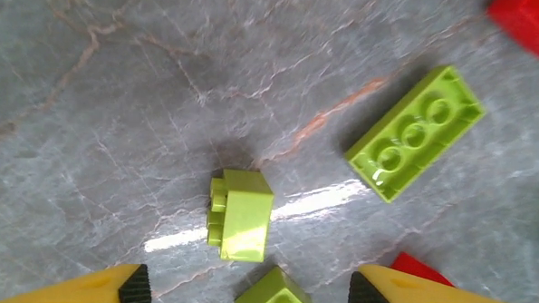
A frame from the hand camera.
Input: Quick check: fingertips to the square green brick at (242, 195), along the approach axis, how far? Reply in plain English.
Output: The fingertips would come level with the square green brick at (242, 195) after a forward move of 5.3 centimeters.
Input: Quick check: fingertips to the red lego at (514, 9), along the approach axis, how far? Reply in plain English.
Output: The fingertips would come level with the red lego at (514, 9) after a forward move of 9.8 centimeters.
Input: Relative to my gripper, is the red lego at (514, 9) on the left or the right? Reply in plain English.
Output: Relative to the gripper, the red lego at (514, 9) is on the right.
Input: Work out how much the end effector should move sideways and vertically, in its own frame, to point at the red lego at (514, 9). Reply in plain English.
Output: To line the gripper up with the red lego at (514, 9) in its own frame, it should move 11.5 centimeters to the right and 5.9 centimeters up.
